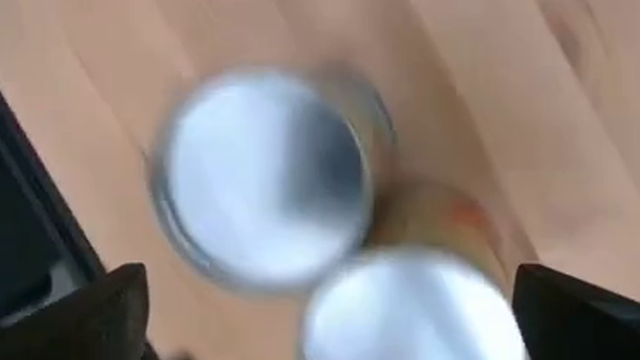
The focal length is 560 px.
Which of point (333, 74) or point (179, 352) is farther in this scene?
point (179, 352)

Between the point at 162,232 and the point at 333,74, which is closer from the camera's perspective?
the point at 333,74

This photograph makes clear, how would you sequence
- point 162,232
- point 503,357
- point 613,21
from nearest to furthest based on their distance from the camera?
point 503,357, point 613,21, point 162,232

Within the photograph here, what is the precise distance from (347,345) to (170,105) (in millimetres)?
157

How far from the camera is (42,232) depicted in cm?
28.5

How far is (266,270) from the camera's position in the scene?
15.3cm

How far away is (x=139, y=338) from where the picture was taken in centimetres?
9.7

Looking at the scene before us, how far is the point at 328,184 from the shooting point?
145 millimetres

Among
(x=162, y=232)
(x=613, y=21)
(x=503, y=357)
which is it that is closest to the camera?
(x=503, y=357)

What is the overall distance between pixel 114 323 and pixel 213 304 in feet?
0.633

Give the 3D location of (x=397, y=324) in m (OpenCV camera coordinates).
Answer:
(0.020, 0.038, 0.146)

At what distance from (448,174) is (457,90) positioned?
35mm

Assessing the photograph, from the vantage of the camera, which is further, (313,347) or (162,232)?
(162,232)

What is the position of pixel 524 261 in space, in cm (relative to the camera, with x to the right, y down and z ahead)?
(8.6, 3.5, 23.9)

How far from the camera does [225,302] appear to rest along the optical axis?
10.70 inches

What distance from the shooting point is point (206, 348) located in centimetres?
27.9

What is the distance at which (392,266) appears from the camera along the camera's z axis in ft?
0.471

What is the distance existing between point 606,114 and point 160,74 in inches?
7.57

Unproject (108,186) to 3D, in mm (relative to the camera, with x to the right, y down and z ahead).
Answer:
(-107, 3, 275)

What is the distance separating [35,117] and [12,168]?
3.2 cm

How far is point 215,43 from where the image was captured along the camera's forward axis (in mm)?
251

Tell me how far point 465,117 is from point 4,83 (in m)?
0.229

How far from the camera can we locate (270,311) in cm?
26.8
